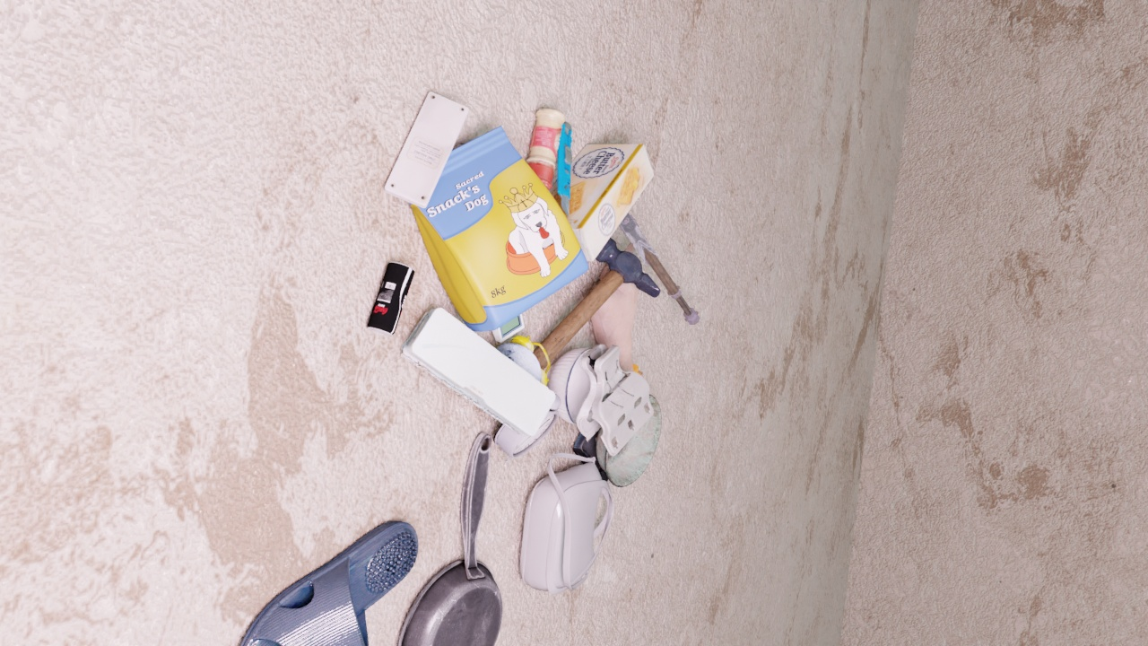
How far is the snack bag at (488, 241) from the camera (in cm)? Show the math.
Edges: (451, 152), (544, 299)
True span ≈ 21.0 cm
Apparent span = √((544 − 451)² + (299 − 152)²) = 174 px
Focal length ≈ 820 px
Depth = focal length × true span ÷ apparent span = 820 × 21.0 ÷ 174 = 99.0 cm
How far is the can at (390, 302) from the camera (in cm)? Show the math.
Edges: (402, 263), (379, 329)
True span ≈ 7.9 cm
Apparent span = √((402 − 379)² + (329 − 263)²) = 70 px
Depth = focal length × true span ÷ apparent span = 820 × 7.9 ÷ 70 = 92.5 cm
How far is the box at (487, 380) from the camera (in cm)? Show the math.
Edges: (416, 327), (547, 419)
True span ≈ 19.6 cm
Apparent span = √((547 − 416)² + (419 − 327)²) = 160 px
Depth = focal length × true span ÷ apparent span = 820 × 19.6 ÷ 160 = 100.5 cm
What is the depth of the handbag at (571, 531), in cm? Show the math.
Edges: (588, 457), (538, 589)
True span ≈ 21.8 cm
Apparent span = √((588 − 538)² + (589 − 457)²) = 141 px
Depth = focal length × true span ÷ apparent span = 820 × 21.8 ÷ 141 = 126.8 cm
